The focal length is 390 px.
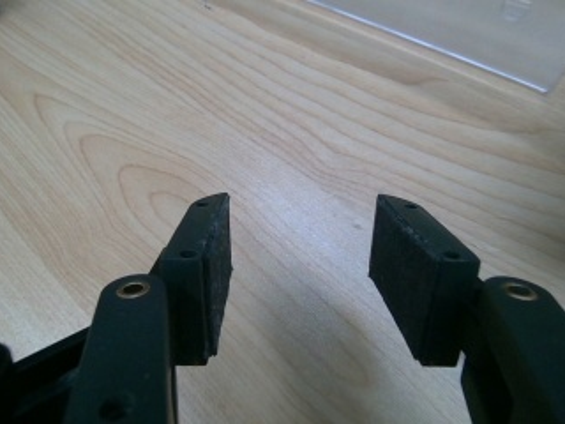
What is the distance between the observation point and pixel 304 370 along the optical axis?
116 millimetres

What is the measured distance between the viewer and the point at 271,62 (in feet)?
0.64

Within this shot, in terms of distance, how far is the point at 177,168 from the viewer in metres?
0.16

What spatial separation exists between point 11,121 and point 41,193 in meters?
0.05

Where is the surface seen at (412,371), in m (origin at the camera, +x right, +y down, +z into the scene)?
(0.038, 0.047, 0.115)

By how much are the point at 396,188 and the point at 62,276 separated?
12.8 cm

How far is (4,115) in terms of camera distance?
0.595 feet

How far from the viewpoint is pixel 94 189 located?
0.15 m

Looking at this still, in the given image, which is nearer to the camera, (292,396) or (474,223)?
(292,396)

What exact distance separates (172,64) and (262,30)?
0.05m

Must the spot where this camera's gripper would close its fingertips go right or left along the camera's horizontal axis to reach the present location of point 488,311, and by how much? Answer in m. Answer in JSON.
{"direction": "right", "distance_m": 0.030}

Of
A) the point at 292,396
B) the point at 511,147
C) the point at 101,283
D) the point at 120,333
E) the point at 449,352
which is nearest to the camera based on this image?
the point at 120,333

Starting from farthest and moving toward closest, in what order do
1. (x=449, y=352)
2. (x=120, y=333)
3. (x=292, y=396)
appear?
(x=292, y=396) → (x=449, y=352) → (x=120, y=333)

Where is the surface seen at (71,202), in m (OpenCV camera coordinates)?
(-0.086, -0.004, 0.153)

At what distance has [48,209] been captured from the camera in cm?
15.1

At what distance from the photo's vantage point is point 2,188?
158mm

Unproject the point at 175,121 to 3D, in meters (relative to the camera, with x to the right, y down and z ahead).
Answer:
(-0.049, -0.042, 0.175)

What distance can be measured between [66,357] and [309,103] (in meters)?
0.14

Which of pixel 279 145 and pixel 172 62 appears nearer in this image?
pixel 279 145

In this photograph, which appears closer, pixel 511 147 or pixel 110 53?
pixel 511 147

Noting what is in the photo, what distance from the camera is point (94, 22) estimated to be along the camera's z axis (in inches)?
8.70

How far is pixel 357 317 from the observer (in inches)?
4.88

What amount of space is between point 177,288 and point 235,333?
5.6 cm

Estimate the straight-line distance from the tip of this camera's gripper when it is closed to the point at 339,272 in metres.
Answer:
0.03

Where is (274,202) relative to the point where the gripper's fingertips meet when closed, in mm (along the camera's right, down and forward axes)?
(-9, -10, 36)

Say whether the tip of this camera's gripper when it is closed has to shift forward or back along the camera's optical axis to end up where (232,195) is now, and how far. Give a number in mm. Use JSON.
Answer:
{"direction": "forward", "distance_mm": 39}

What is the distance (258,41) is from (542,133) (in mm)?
140
